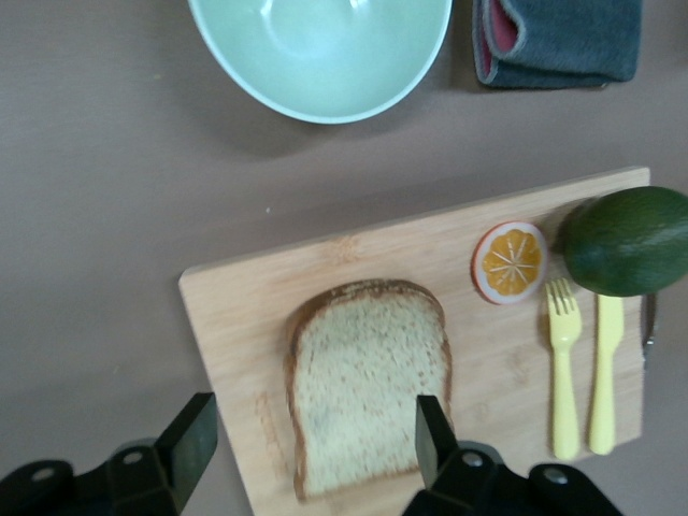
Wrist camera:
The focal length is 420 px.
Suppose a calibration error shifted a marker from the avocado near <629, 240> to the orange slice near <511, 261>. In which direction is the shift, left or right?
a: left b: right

a: left

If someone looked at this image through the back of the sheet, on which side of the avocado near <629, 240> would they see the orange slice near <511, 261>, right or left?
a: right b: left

a: right

